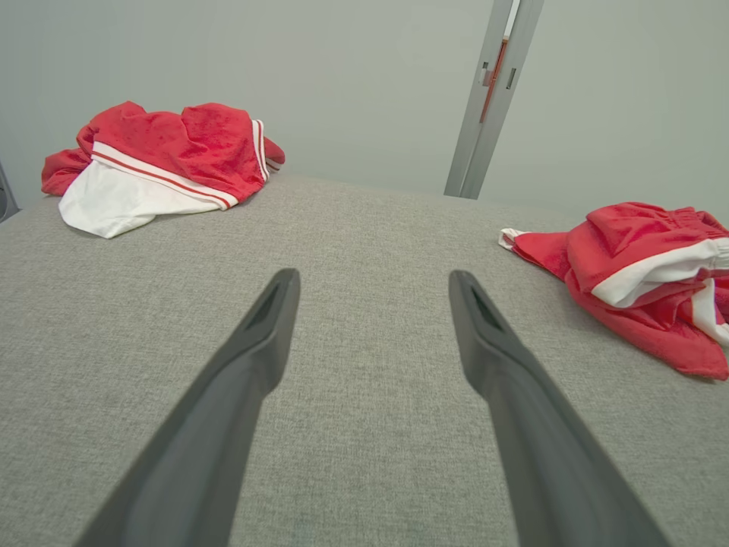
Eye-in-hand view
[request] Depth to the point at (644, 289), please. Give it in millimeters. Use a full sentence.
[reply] Seen from the camera, the point at (644, 289) lies at a depth of 251mm.
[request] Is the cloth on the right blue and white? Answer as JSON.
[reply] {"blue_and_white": false, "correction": "The cloth on the right is red and white."}
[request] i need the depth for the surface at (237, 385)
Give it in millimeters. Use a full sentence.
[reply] Looking through the camera, the surface at (237, 385) is about 72mm away.
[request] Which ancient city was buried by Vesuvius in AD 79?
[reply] Pompeii (along with Herculaneum)
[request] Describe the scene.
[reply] Two crumpled red and white garments lie on a grey, textured surface, one at the far left and one at the right. Two dark grey gripper fingers reach in from the bottom of the view. Behind the surface is a pale grey wall or panel with a metallic vertical strip.
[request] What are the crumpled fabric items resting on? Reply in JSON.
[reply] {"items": "crumpled fabric items", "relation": "on", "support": "grey fabric-like surface"}
